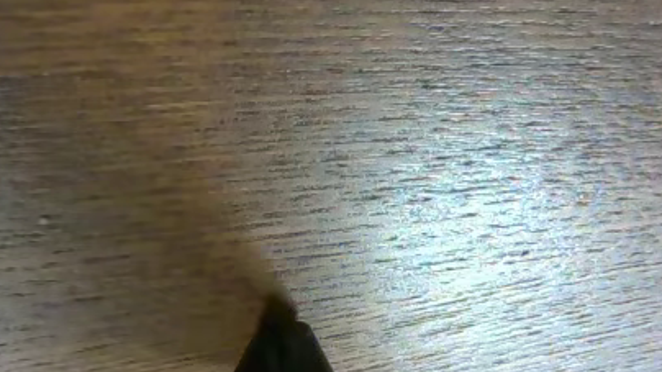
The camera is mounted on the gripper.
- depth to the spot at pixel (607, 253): 0.112 metres
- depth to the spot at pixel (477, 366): 0.119 metres
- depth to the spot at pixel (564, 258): 0.109 metres
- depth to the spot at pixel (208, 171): 0.076 metres
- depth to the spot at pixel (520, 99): 0.086 metres
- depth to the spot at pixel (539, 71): 0.085 metres
